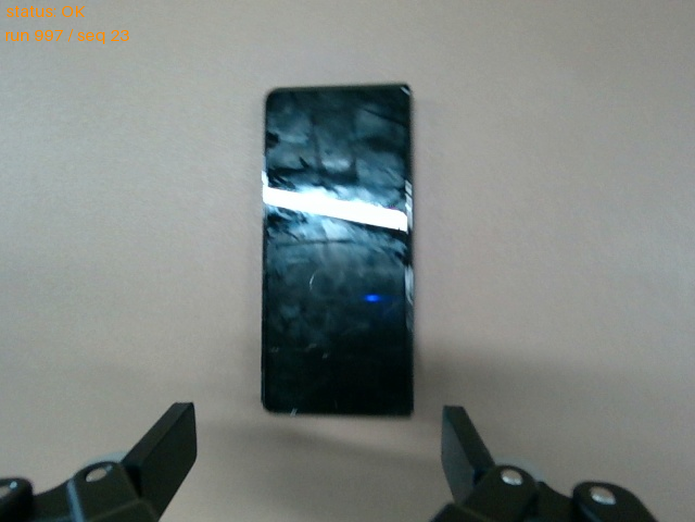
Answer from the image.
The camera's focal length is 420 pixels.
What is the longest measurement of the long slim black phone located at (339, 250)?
6.2 inches
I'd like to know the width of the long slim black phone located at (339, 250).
2.8 inches
